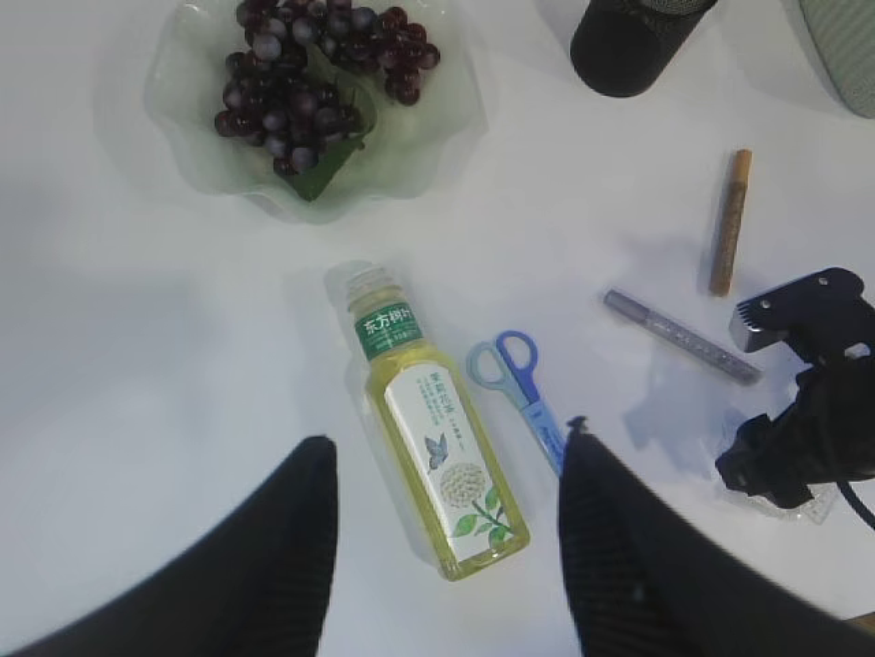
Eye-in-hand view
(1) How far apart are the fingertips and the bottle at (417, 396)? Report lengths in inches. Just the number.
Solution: 11.9
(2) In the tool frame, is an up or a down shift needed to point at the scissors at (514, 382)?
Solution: down
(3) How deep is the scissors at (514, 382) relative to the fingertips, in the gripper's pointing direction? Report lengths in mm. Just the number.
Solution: 334
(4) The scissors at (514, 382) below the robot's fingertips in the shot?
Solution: no
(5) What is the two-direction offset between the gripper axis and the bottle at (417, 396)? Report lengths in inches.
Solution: left 0.7, down 5.2
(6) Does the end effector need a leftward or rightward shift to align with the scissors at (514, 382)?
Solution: right
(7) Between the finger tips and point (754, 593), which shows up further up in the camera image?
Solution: the finger tips
